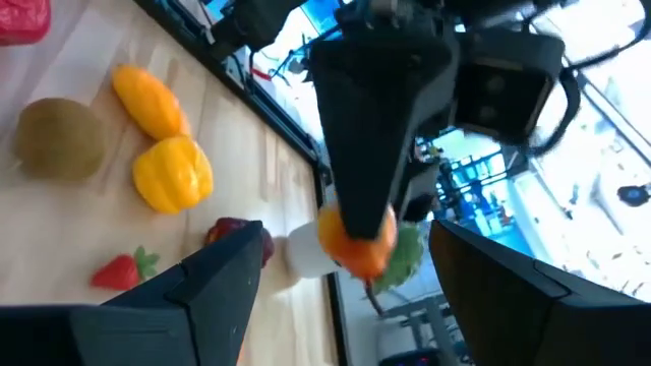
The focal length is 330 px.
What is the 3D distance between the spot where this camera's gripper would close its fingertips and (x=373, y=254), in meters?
0.018

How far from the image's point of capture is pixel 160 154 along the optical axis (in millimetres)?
344

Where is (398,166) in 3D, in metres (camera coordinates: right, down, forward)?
(0.026, -0.005, 0.118)

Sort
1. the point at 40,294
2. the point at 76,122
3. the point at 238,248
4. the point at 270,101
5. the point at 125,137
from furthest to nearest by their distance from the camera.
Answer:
the point at 270,101
the point at 125,137
the point at 76,122
the point at 40,294
the point at 238,248

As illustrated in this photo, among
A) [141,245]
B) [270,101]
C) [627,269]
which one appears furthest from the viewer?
[627,269]

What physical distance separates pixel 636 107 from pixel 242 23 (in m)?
4.652

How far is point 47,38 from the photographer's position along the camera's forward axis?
339mm

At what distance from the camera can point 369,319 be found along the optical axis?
2.927 meters

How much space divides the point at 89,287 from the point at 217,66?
1.405 feet

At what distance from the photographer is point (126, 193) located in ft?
1.138

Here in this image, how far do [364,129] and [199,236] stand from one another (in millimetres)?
347

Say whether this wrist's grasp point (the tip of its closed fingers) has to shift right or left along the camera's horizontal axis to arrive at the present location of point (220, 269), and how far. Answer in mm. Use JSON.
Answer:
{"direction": "left", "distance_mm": 33}

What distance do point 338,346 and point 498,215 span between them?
4296 millimetres

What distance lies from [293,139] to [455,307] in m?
0.698

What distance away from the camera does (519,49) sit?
0.532ft

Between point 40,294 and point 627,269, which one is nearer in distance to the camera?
point 40,294

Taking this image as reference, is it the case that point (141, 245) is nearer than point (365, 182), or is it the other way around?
point (365, 182)

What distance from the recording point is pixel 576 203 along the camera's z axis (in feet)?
12.967

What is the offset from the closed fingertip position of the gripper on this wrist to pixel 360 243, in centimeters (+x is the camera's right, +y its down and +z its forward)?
(0.3, 0.4, 1.1)

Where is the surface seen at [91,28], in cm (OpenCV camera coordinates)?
(-27.9, -18.2, 39.4)

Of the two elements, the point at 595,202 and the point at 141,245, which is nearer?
the point at 141,245

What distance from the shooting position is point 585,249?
3855 mm

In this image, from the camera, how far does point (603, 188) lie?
378.3cm

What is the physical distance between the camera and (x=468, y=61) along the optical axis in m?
0.165

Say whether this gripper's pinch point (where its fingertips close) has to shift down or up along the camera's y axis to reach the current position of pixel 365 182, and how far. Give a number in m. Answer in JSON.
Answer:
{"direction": "up", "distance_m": 0.018}

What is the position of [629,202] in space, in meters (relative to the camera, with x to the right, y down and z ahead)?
(3.375, 0.241, 3.635)

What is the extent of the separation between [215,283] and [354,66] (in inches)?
3.79
